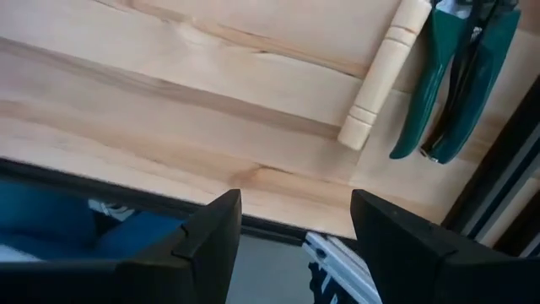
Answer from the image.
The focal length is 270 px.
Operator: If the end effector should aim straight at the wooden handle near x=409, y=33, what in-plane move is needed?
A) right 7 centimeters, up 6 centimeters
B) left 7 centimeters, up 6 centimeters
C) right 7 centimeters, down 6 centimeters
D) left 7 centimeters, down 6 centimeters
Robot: A
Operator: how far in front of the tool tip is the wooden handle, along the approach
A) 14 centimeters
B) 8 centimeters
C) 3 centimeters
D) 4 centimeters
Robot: B
